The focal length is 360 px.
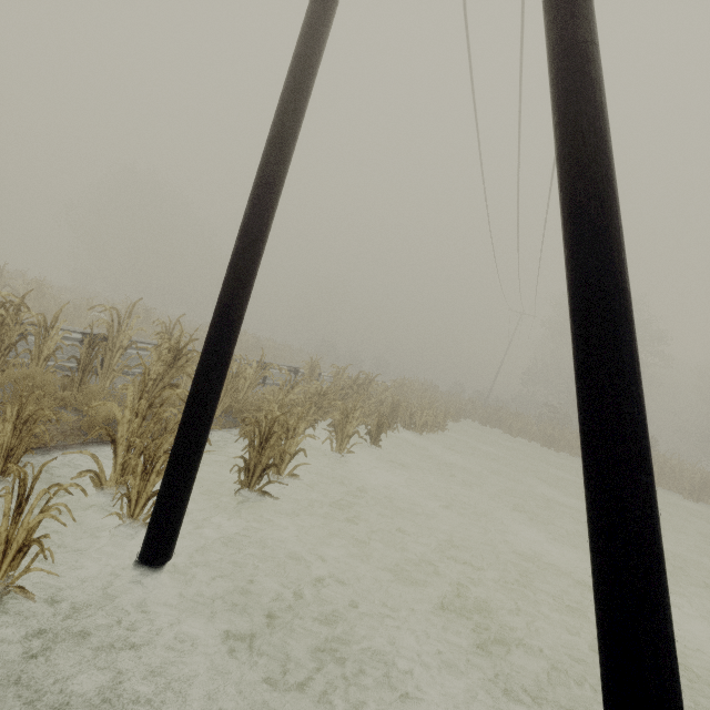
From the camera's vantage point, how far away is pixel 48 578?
3.26 meters

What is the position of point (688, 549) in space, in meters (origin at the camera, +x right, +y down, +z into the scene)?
(10.34, 6.04, 11.02)

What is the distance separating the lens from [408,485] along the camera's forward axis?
9.52 m

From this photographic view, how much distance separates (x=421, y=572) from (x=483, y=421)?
23414 millimetres

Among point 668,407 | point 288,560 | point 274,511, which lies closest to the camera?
point 288,560

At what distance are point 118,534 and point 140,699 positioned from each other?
166 centimetres

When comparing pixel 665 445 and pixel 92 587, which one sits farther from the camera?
pixel 665 445

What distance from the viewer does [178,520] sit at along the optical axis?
328cm

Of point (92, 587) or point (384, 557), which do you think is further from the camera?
point (384, 557)

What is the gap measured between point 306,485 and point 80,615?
186 inches

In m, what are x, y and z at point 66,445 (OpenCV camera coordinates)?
(-4.09, 1.28, 5.02)

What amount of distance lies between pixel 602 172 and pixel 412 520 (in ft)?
22.9

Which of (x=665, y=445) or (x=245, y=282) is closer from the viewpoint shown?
(x=245, y=282)

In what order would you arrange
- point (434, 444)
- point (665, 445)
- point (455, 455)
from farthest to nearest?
point (665, 445) → point (434, 444) → point (455, 455)

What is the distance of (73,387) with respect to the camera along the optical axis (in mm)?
6148

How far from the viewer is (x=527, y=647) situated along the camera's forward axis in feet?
14.2

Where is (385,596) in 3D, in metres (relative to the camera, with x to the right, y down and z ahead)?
(0.39, 3.07, 4.52)

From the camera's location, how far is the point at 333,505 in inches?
270

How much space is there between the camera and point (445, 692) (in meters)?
3.34

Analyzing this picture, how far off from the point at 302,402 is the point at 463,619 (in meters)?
5.86

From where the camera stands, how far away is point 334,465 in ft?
28.2
